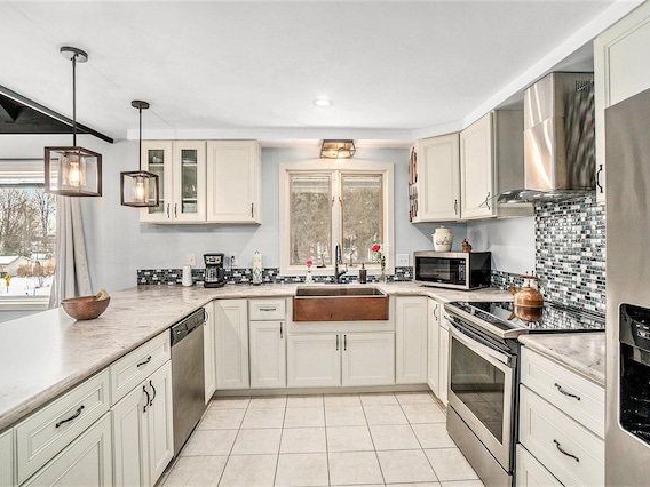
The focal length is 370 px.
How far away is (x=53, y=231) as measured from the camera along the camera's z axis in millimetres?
3663

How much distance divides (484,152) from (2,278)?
4523mm

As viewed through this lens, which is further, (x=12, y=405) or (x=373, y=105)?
(x=373, y=105)

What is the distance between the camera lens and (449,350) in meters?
2.46

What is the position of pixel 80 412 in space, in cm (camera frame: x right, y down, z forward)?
(-85, 59, 131)

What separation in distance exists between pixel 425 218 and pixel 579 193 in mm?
1437

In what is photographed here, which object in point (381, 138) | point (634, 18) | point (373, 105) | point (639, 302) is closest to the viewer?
point (639, 302)

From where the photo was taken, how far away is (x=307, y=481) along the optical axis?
2.03 meters

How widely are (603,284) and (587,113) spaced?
95 centimetres

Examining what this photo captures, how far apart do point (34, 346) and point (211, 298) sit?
4.54 feet

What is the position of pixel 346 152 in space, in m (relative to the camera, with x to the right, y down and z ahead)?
(0.21, -0.89, 3.59)

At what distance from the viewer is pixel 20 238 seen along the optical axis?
12.0ft

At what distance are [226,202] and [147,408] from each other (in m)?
1.97

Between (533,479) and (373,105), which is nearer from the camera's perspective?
(533,479)

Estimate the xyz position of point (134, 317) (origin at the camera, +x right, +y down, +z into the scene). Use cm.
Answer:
(-109, 42, 215)

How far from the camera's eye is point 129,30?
5.88 feet

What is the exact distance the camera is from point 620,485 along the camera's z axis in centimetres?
102

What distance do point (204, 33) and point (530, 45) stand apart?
5.48ft

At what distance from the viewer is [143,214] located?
3.40 metres

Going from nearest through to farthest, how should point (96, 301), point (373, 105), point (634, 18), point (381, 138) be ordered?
point (634, 18)
point (96, 301)
point (373, 105)
point (381, 138)

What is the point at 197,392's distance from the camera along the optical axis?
2579 millimetres

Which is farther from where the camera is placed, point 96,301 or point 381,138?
point 381,138

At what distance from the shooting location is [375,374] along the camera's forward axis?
3075mm
